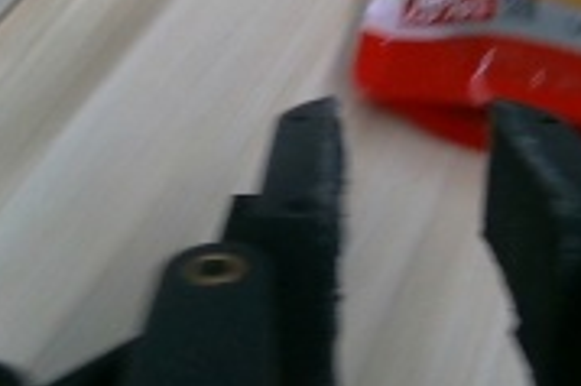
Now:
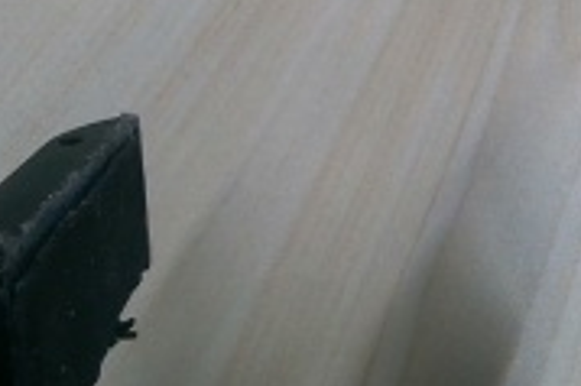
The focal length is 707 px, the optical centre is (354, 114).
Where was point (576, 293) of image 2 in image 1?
out of view
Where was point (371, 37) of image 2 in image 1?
[399, 260]
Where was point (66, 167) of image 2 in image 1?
on the gripper
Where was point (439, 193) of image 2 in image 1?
out of view
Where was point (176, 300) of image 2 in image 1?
out of view
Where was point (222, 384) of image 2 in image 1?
out of view
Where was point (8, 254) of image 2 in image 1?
on the gripper
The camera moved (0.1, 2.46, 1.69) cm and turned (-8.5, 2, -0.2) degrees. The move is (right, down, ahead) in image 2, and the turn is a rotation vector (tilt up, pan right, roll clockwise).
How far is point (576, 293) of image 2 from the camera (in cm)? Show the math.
Match in image 1: out of view, so can't triangulate
Estimated depth ≈ 13.3 cm
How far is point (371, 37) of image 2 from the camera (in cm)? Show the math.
Match in image 1: (399, 260)
Lens distortion: small
With the camera's turn undone = (399, 260) rotated by (8.5, -2, 0.2) degrees = (373, 153)
Disparity in y = 153 - 37 = 116 px
Pixels from centre = 153 - 114 = 39 px
Depth = (focal length · move down - pixels from centre · move ahead) / disparity = (707 · 2.46 - 39 · 1.69) / 116 = (1739.22 - 65.91) / 116 = 1673.31 / 116 = 14.4 cm
